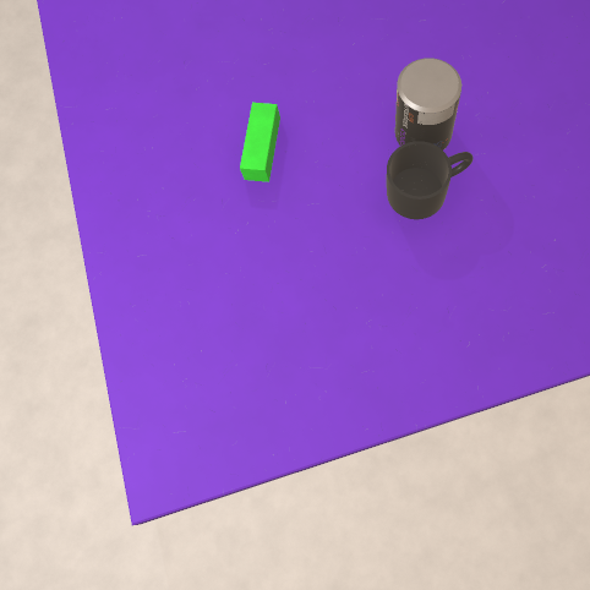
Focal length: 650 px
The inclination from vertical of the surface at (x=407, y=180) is 90 degrees.
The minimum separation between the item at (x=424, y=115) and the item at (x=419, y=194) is 1.1 cm.
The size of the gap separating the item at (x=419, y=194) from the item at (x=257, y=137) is 14.9 cm.
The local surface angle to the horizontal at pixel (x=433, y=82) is 0 degrees.
